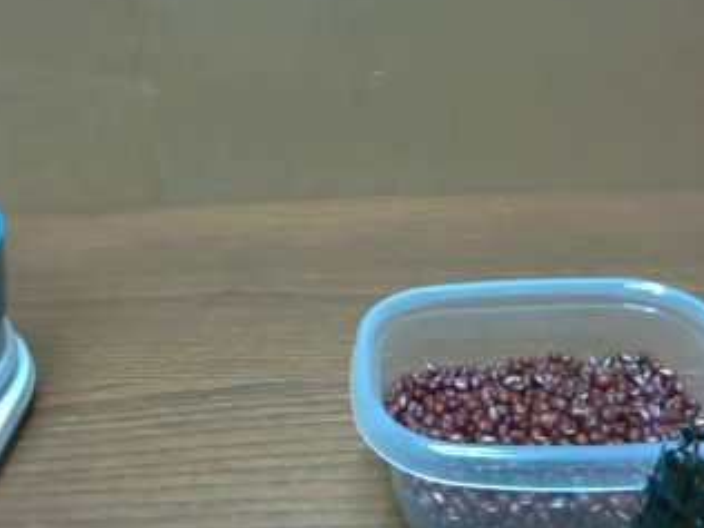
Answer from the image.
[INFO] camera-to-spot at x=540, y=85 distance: 0.58 meters.
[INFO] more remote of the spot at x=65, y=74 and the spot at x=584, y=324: The spot at x=65, y=74.
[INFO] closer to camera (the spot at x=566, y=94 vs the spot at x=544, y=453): The spot at x=544, y=453.
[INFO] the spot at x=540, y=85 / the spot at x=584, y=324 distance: 0.29 meters.
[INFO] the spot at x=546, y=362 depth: 0.35 meters.
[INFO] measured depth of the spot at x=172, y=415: 0.39 meters.
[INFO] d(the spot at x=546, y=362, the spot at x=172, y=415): 0.20 meters.
